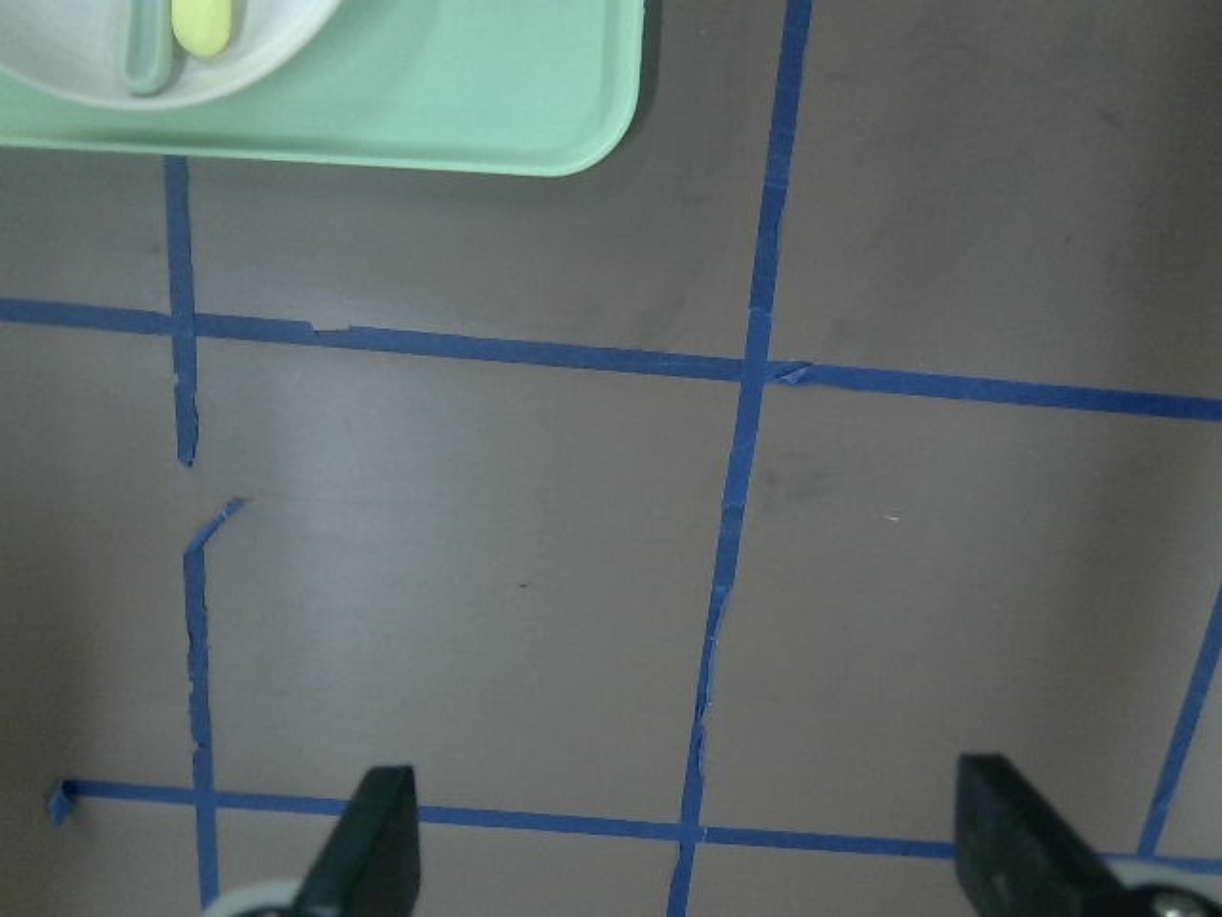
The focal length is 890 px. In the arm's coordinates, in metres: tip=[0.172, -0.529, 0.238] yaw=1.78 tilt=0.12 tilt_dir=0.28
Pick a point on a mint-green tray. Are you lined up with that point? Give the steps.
Mint-green tray: pixel (520, 86)
Where the gripper would land: (640, 471)
Error right in the picture ≈ -0.045 m
Error up in the picture ≈ 0.160 m
Picture right, in the arm's axes = (cos(yaw), sin(yaw)) = (cos(1.78), sin(1.78)) = (-0.208, 0.978)
Picture up, in the arm's axes = (-sin(yaw), cos(yaw)) = (-0.978, -0.208)
Move = error right × picture right + error up × picture up = -0.045 × (-0.208, 0.978) + 0.160 × (-0.978, -0.208) = (-0.147, -0.077) m
Goal = tip + move = (0.172, -0.529) + (-0.147, -0.077) = (0.025, -0.606) m
Length of the move = √((-0.147)² + (-0.077)²) = 0.166 m
Lined up (within 0.02 m)? 0.166 ≥ 0.02, so no
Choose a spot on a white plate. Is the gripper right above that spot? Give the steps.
White plate: pixel (62, 46)
Where the gripper would land: (640, 471)
Error right in the picture ≈ -0.222 m
Error up in the picture ≈ 0.179 m
Picture right, in the arm's axes = (cos(yaw), sin(yaw)) = (cos(1.78), sin(1.78)) = (-0.208, 0.978)
Picture up, in the arm's axes = (-sin(yaw), cos(yaw)) = (-0.978, -0.208)
Move = error right × picture right + error up × picture up = -0.222 × (-0.208, 0.978) + 0.179 × (-0.978, -0.208) = (-0.129, -0.254) m
Goal = tip + move = (0.172, -0.529) + (-0.129, -0.254) = (0.043, -0.783) m
Length of the move = √((-0.129)² + (-0.254)²) = 0.285 m
Lined up (within 0.02 m)? 0.285 ≥ 0.02, so no
